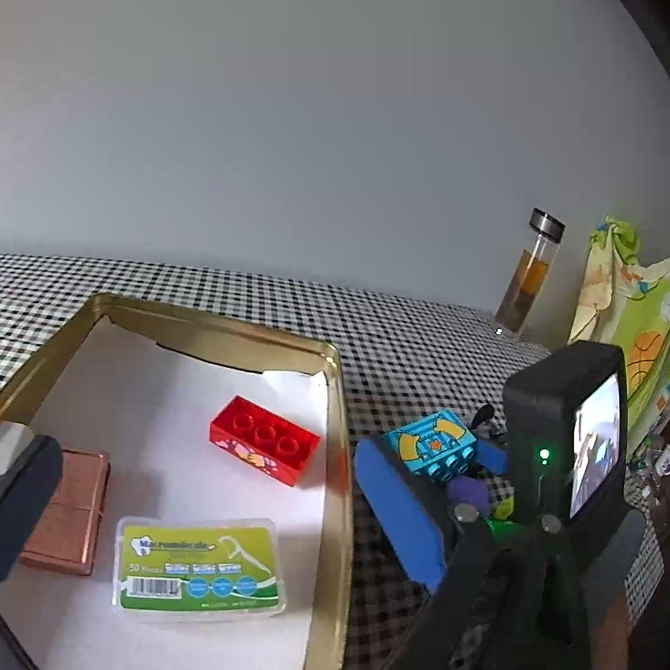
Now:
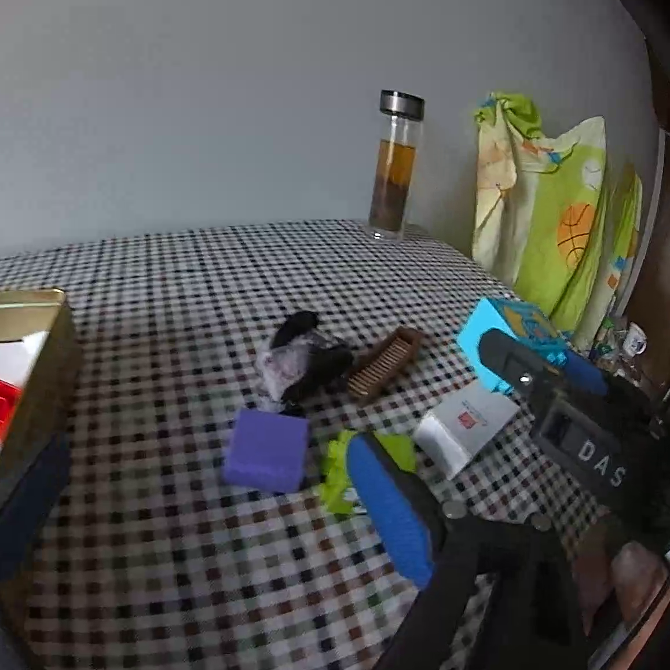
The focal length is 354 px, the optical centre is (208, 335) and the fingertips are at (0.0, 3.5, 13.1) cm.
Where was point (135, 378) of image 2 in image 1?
[366, 431]
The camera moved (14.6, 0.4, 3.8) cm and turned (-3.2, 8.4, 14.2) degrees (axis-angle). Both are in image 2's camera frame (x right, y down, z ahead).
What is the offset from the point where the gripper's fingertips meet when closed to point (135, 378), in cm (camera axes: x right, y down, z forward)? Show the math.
Same point in image 1: (366, 431)
Lens distortion: too large to triangulate
Estimated depth ~ 22.8 cm
Right of the camera = (x - centre x) * depth / focal length = (135 - 208) * 22.8 / 354 = -4.7 cm
Down from the camera = (y - centre y) * depth / focal length = (378 - 335) * 22.8 / 354 = 2.8 cm
Offset = (right, down, depth) - fingertips = (-4.7, 2.8, 22.8) - (0.0, 3.5, 13.1) = (-4.7, -0.7, 9.7) cm
If I closed now, would that point be between the fingertips? no
